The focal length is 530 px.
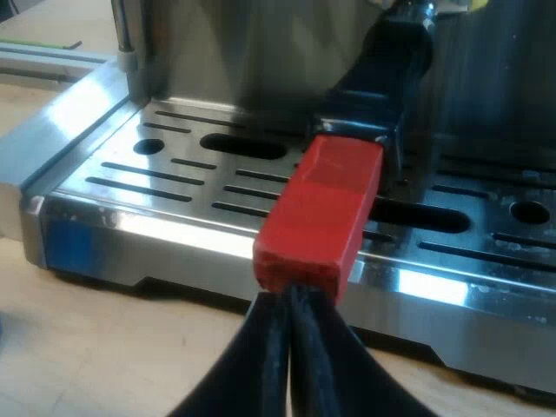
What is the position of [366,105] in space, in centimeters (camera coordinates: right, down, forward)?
(2.4, -3.3, 15.7)

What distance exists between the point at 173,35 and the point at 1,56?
0.860 ft

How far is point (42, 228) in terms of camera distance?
297 millimetres

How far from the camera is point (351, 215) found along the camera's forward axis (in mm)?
128

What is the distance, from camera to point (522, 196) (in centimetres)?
28.1

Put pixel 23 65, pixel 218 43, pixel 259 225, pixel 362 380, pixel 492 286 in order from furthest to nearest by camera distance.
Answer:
1. pixel 23 65
2. pixel 218 43
3. pixel 259 225
4. pixel 492 286
5. pixel 362 380

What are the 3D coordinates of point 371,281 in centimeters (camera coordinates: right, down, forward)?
(4.0, 3.0, 25.1)

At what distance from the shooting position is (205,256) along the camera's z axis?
272 millimetres

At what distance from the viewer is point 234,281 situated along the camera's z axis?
0.902 feet

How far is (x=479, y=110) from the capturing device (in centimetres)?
31.3

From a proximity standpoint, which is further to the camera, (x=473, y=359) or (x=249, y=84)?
(x=249, y=84)

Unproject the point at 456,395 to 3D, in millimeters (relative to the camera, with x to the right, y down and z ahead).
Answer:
(83, 87, 261)

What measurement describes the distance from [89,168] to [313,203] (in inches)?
9.10

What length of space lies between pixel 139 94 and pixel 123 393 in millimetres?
205

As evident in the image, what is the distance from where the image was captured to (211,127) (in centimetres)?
34.8

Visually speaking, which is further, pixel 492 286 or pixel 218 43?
pixel 218 43

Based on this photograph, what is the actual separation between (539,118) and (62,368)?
29.4 cm

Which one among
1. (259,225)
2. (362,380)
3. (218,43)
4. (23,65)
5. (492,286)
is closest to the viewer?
(362,380)

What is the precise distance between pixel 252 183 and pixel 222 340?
0.293ft

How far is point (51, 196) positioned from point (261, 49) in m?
0.15

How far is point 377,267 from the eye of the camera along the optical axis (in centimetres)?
25.3

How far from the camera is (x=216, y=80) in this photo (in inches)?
13.93
